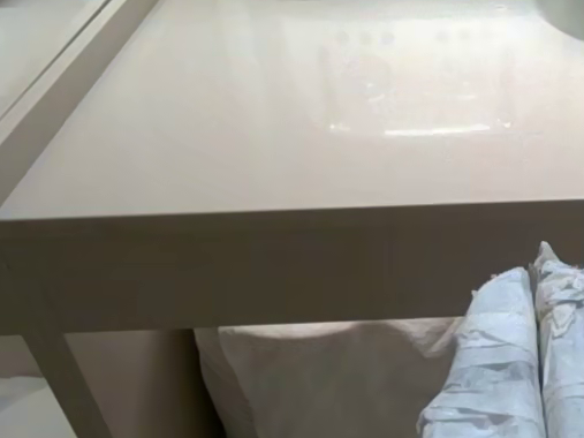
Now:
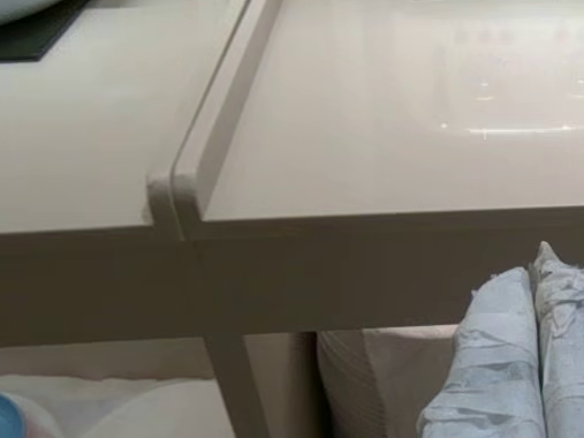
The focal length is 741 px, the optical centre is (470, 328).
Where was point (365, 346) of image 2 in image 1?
[221, 344]
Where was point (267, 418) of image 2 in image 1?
[109, 416]
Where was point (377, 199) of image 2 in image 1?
[171, 199]
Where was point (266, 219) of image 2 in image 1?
[56, 217]
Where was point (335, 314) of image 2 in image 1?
[147, 312]
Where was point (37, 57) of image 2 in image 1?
out of view
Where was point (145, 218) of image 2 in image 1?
out of view
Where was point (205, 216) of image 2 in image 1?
out of view
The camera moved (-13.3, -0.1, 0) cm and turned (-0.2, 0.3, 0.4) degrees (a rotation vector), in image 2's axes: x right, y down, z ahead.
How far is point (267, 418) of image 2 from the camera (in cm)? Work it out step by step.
Match in image 1: (109, 416)
Lens distortion: small
Corrected for the turn = (109, 416) rotated by (0.2, -0.3, -0.4) degrees = (105, 416)
Shift in x = 105 - 267 = -162 px
Pixels from centre = 105 - 470 = -365 px
Depth = (focal length · move right - pixels from centre · move ahead) / shift = (741 · (-13.3) - (-365) · 0) / (-162) = (-9855.3 - 0) / (-162) = -9855.3 / (-162) = 60.8 cm
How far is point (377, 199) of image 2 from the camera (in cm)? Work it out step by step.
Match in image 1: (171, 199)
Lens distortion: small
Corrected for the turn = (171, 199) rotated by (0.2, -0.3, -0.4) degrees = (165, 198)
Shift in x = 165 - 377 = -212 px
Pixels from centre = 165 - 470 = -305 px
Depth = (focal length · move right - pixels from centre · move ahead) / shift = (741 · (-13.3) - (-305) · 0) / (-212) = (-9855.3 - 0) / (-212) = -9855.3 / (-212) = 46.5 cm
